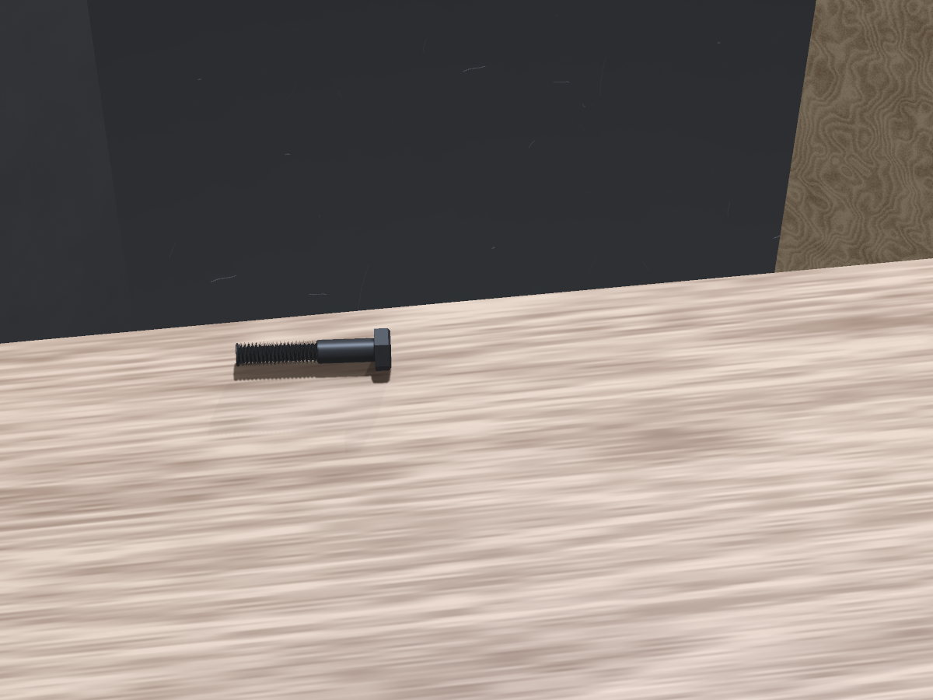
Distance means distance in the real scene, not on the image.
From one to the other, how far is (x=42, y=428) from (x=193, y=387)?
31 mm

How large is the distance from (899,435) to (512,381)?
0.254ft

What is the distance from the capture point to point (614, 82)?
2.521 metres

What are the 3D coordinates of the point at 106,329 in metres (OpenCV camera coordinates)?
(-0.199, -0.011, 1.310)

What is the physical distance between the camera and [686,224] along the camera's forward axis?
7.809ft

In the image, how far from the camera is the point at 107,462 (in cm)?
46.2

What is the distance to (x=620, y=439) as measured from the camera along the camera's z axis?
0.467 metres

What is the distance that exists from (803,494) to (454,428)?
0.228 ft

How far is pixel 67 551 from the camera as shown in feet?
1.468

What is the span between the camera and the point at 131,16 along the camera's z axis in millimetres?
2585

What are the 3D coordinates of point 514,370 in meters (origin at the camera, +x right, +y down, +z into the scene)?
(0.010, 0.004, 0.479)

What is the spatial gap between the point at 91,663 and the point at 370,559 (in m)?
0.055

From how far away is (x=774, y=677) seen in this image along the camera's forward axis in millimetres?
430

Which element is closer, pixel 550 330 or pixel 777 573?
pixel 777 573

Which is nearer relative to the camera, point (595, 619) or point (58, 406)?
point (595, 619)

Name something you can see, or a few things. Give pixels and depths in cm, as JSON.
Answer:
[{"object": "bolt", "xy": [322, 351], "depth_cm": 47.4}]

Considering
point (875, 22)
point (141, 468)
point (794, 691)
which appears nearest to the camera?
point (794, 691)

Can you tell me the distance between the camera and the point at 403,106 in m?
2.492
